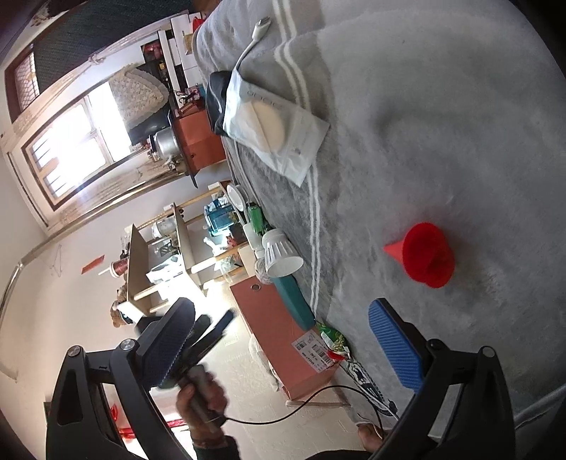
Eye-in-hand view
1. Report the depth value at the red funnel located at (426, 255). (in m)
That's 0.082 m.
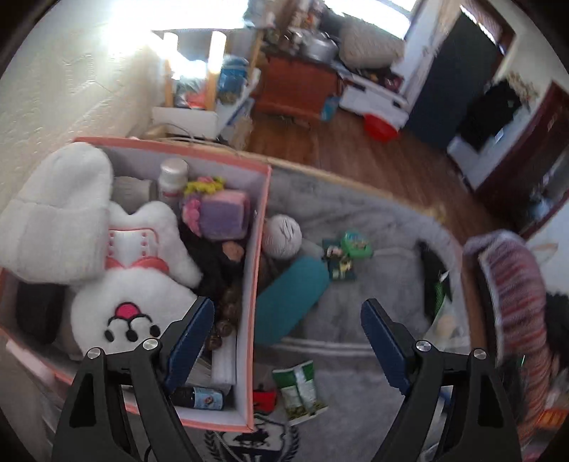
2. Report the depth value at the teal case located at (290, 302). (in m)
That's 0.277 m.
